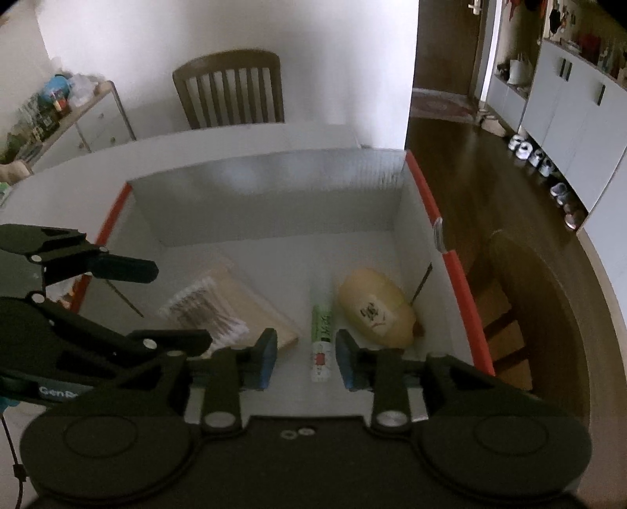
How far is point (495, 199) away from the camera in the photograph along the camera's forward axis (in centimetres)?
142.8

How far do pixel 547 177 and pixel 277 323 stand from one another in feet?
7.663

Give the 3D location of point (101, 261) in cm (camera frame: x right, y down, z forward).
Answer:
(-14.0, -0.4, 16.3)

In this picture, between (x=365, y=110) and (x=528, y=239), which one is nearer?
(x=365, y=110)

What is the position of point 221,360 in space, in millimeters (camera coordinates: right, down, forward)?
(-28, 30, 88)

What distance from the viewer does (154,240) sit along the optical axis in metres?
0.307

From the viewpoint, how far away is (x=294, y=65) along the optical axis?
935 mm

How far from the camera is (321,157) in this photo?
24.6 centimetres

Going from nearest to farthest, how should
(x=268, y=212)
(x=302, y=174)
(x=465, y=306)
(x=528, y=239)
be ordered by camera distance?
1. (x=465, y=306)
2. (x=302, y=174)
3. (x=268, y=212)
4. (x=528, y=239)

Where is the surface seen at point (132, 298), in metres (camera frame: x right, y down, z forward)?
(-0.174, 0.031, 0.251)

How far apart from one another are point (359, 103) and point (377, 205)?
3.261ft

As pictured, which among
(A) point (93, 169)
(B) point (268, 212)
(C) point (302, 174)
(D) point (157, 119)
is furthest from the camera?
(D) point (157, 119)

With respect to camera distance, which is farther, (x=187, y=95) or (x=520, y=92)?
(x=520, y=92)

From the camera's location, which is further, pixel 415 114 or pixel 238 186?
pixel 415 114

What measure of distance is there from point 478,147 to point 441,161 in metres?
0.457

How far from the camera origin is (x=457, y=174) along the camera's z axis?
156.4 centimetres

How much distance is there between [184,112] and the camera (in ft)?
3.411

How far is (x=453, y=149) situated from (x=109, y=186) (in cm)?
200.2

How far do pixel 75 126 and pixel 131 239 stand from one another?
1017mm

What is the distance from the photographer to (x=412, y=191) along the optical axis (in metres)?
0.232

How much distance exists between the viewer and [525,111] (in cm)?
152.1

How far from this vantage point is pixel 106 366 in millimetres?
94

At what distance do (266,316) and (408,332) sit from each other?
0.116m
